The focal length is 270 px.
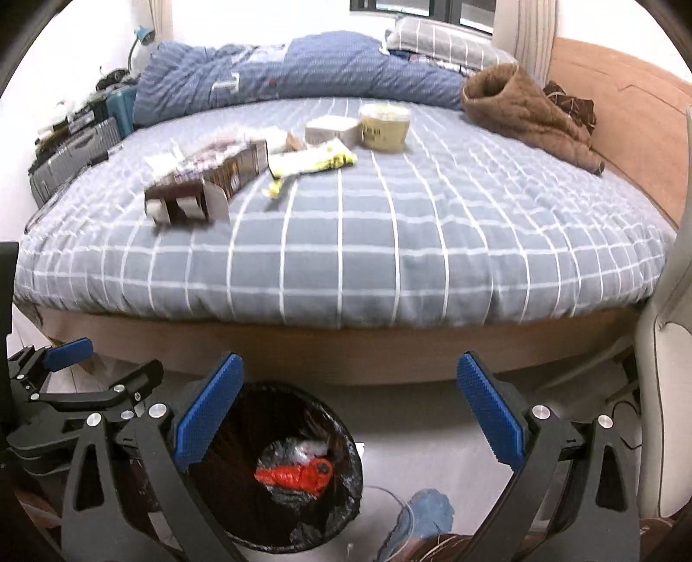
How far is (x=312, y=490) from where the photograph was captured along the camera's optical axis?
416 mm

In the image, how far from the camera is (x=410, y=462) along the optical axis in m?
0.51

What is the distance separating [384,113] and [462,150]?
0.587ft

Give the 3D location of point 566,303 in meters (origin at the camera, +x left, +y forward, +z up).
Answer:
(-0.246, 0.233, -0.025)

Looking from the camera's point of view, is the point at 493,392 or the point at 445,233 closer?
the point at 493,392

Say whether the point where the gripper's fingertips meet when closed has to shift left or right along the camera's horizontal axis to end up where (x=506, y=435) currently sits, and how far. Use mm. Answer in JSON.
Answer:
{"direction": "right", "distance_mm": 46}

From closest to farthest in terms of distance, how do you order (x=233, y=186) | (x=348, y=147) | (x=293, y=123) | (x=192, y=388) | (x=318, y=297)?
(x=192, y=388) < (x=318, y=297) < (x=233, y=186) < (x=348, y=147) < (x=293, y=123)

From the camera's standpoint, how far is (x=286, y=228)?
227mm

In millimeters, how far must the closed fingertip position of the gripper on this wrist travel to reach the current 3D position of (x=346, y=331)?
145

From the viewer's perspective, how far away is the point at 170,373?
0.61 m

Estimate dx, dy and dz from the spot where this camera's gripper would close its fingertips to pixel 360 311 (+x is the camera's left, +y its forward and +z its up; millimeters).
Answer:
(-6, 96, 11)

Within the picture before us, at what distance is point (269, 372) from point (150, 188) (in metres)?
0.29

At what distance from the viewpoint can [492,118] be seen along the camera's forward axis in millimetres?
578

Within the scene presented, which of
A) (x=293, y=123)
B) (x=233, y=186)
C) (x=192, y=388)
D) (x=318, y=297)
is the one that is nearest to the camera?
(x=192, y=388)

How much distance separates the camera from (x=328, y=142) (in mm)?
359

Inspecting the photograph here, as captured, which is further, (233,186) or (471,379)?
(233,186)

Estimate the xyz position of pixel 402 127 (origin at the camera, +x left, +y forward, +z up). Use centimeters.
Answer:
(-7.3, 34.1, 22.7)

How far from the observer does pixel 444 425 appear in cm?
56.5

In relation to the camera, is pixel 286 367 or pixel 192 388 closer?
pixel 192 388

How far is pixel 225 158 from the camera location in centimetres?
24.0

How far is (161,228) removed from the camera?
0.23m

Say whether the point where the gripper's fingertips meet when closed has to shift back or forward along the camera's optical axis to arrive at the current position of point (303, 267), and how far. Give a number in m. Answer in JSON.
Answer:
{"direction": "forward", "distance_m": 0.088}

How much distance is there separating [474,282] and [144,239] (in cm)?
34.1

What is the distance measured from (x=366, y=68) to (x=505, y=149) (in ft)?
2.06

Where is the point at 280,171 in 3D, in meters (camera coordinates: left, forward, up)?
(0.085, 0.288, 0.129)

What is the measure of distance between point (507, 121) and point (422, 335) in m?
0.66

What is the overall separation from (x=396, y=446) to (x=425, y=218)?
1.754 feet
